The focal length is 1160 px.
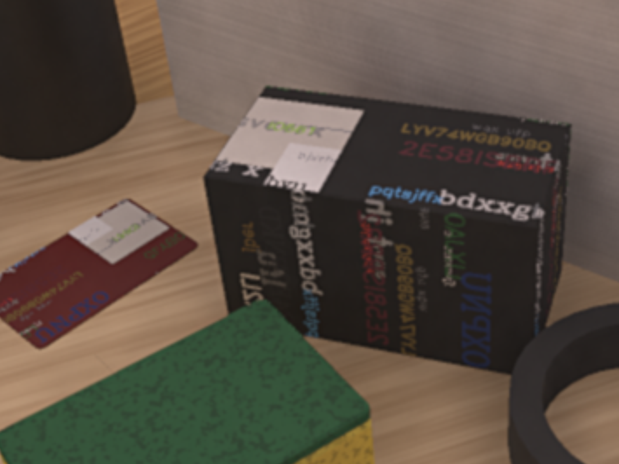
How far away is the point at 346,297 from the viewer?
0.444 m

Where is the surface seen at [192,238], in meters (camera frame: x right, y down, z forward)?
(-0.052, 0.003, 0.522)

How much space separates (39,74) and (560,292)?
10.25 inches

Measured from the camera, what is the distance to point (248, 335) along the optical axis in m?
0.414

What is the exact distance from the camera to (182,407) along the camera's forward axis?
0.390 m

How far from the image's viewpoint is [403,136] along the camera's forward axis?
1.435 feet

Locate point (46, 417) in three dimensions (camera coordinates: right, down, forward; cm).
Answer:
(-8.8, 6.2, 39.2)

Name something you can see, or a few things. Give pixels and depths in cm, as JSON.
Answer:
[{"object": "mug", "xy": [27, 16], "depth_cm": 53.0}]

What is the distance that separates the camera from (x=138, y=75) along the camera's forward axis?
635mm

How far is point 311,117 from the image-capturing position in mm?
453

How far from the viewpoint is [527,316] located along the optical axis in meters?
0.418

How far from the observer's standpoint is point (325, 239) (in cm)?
42.9
